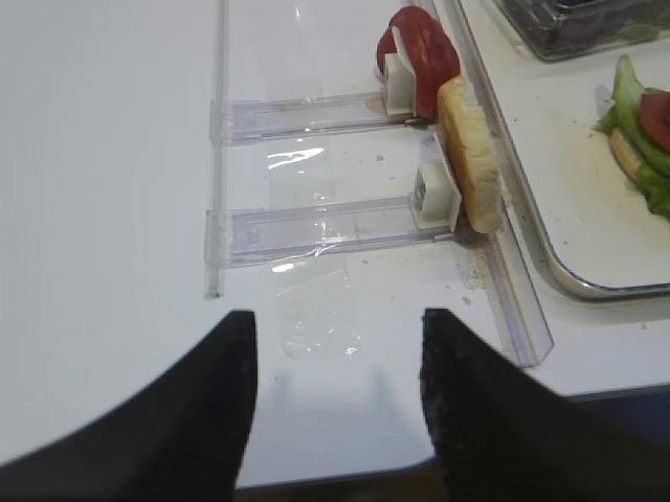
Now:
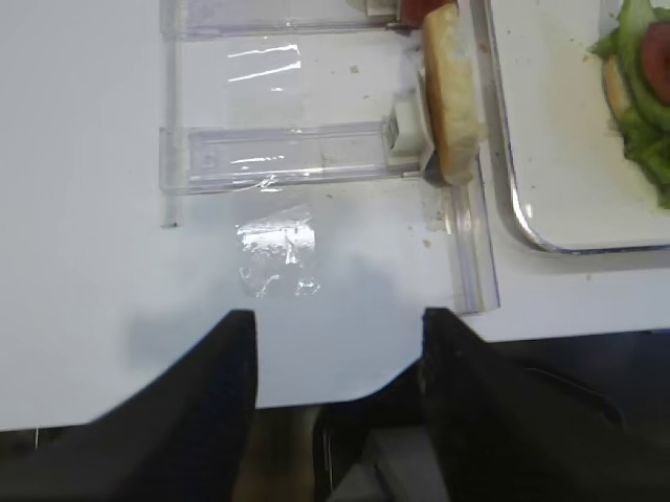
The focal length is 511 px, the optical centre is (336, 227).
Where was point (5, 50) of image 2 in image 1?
[77, 161]
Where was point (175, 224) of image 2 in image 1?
[218, 294]
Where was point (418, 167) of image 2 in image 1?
[448, 230]
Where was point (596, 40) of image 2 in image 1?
[597, 119]
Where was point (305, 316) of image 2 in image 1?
[348, 377]
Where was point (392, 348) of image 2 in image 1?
hidden
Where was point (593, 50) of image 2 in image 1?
[596, 128]
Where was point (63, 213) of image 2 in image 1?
[113, 290]
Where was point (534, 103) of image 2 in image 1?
[550, 172]
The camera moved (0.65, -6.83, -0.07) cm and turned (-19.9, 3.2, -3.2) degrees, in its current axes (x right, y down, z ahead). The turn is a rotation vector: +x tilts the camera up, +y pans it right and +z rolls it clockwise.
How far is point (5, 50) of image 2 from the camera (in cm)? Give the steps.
Same point in image 1: (77, 161)
Lens distortion: small
Corrected for the turn = (77, 161) rotated by (19.9, -3.2, 3.2) degrees = (15, -61)
Parallax in y = -61 - 50 = -111 px
Pixels from centre = -61 - 227 = -288 px
Depth = (focal length * move down - pixels from centre * move ahead) / parallax = (511 * (-6.83) - (-288) * (-0.07)) / (-111) = (-3490.13 - 20.16) / (-111) = -3510.29 / (-111) = 31.6 cm
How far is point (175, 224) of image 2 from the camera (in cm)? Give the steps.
Same point in image 1: (218, 294)
Lens distortion: small
Corrected for the turn = (218, 294) rotated by (19.9, -3.2, 3.2) degrees = (186, 106)
Parallax in y = 106 - 224 = -118 px
Pixels from centre = 106 - 227 = -121 px
Depth = (focal length * move down - pixels from centre * move ahead) / parallax = (511 * (-6.83) - (-121) * (-0.07)) / (-118) = (-3490.13 - 8.47) / (-118) = -3498.6 / (-118) = 29.6 cm
